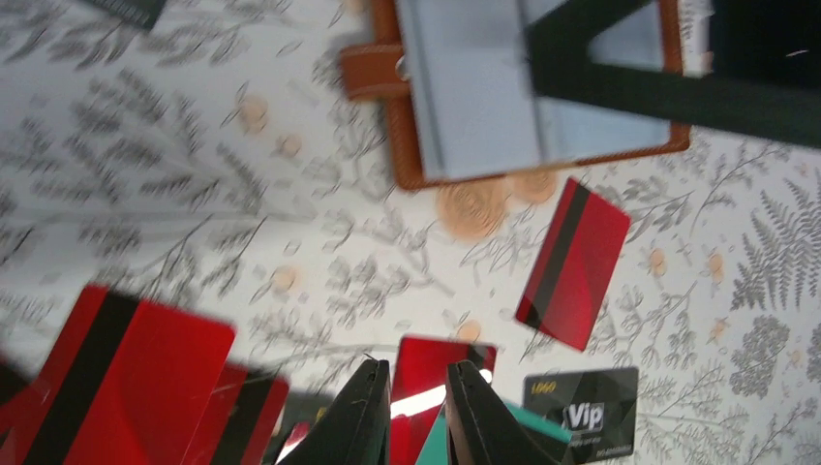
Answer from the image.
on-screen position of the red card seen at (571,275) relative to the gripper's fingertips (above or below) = above
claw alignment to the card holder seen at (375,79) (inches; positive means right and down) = (-1, -2)
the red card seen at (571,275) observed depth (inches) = 9
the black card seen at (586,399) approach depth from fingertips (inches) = 4
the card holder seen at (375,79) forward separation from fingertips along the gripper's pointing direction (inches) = 4
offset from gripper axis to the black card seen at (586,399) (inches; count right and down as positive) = (4, 5)
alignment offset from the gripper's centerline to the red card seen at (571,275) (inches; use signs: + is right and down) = (3, 2)
